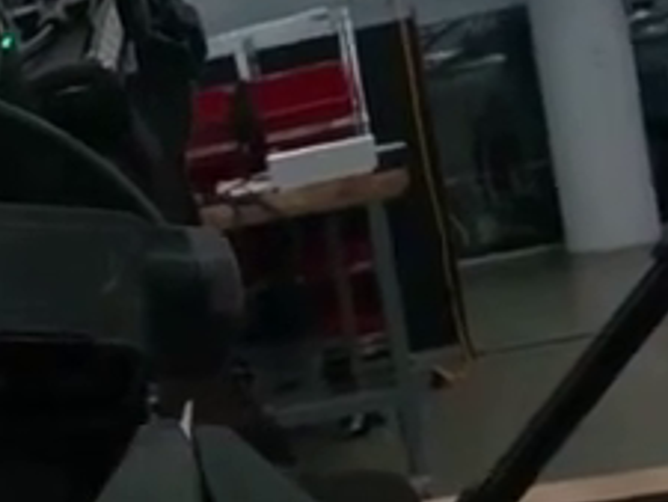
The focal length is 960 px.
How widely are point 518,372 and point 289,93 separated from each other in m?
1.497

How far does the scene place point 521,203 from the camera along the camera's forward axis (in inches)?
223.26

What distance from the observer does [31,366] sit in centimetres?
19.3

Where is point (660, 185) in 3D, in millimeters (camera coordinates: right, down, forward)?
(1734, -346, 5814)

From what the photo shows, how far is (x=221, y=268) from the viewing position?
0.704 ft

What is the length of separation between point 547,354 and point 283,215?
197.3 cm

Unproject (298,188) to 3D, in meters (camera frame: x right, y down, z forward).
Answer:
(-0.113, -0.179, 2.843)

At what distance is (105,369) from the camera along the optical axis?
20.0cm

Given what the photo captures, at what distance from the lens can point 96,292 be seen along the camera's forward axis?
196mm

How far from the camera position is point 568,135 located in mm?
5705

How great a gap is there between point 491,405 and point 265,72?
1.514 meters

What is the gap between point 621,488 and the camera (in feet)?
2.514

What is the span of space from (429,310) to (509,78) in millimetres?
2182

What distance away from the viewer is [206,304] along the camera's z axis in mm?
209

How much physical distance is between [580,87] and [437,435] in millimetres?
2855

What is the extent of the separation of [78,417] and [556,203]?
18.551 feet

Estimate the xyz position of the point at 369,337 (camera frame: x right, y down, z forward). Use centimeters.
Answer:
(11.1, 30.7, 350.4)

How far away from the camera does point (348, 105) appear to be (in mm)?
3724
